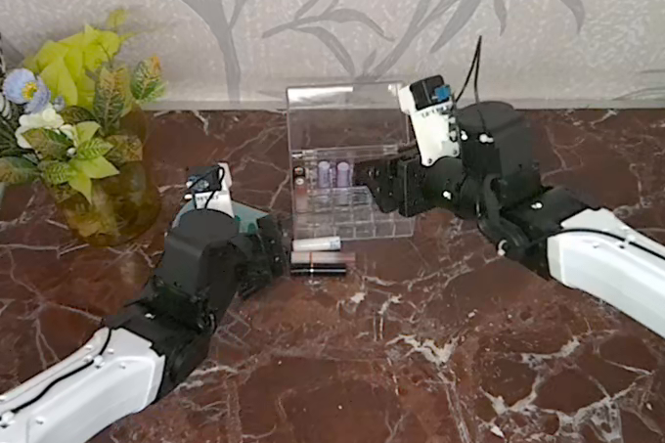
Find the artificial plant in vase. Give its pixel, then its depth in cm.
(67, 118), 90.5 cm
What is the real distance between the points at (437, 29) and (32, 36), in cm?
65.2
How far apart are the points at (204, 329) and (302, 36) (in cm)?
62.3
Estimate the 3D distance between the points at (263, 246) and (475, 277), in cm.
37.6
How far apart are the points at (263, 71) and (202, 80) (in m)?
0.106
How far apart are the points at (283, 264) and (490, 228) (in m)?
0.238
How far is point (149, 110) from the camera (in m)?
1.209
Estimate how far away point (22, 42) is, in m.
1.167
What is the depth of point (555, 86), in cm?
125.3
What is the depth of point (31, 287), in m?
1.012
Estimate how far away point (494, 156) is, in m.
0.679
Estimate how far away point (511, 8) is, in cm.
113.6
